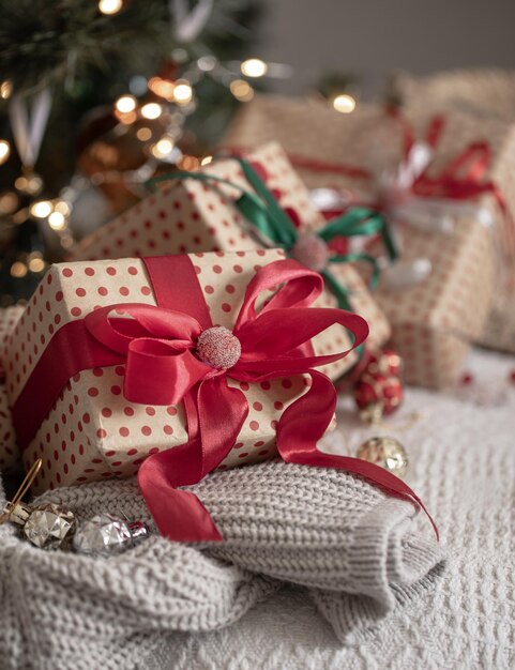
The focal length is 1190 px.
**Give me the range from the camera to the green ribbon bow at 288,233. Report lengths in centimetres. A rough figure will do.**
Seen from the camera, the green ribbon bow at 288,233 lies at a depth of 89cm.

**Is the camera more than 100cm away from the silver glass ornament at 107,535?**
nope

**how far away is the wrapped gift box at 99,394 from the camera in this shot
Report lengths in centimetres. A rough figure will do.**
The wrapped gift box at 99,394 lies at roughly 71cm from the camera.

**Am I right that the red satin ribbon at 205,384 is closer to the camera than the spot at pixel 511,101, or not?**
yep

